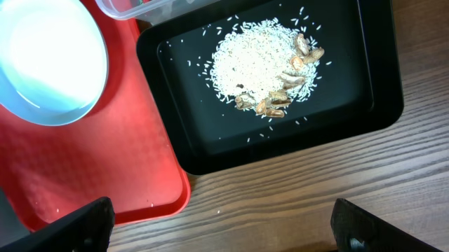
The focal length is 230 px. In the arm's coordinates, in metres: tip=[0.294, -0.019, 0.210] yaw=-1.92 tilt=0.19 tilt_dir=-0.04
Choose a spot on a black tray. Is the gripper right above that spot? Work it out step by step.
Black tray: pixel (353, 107)
Going straight down, the gripper lands at: (232, 112)
Error right in the picture ≈ 0.153 m
Error up in the picture ≈ 0.010 m
Picture right, in the arm's axes = (cos(yaw), sin(yaw)) = (cos(-1.92), sin(-1.92)) = (-0.342, -0.940)
Picture up, in the arm's axes = (-sin(yaw), cos(yaw)) = (0.940, -0.342)
Move = error right × picture right + error up × picture up = 0.153 × (-0.342, -0.940) + 0.010 × (0.940, -0.342) = (-0.043, -0.147) m
Goal = tip + move = (0.294, -0.019) + (-0.043, -0.147) = (0.251, -0.166) m
Length of the move = √((-0.043)² + (-0.147)²) = 0.153 m
Lined up (within 0.02 m)? 0.153 ≥ 0.02, so no
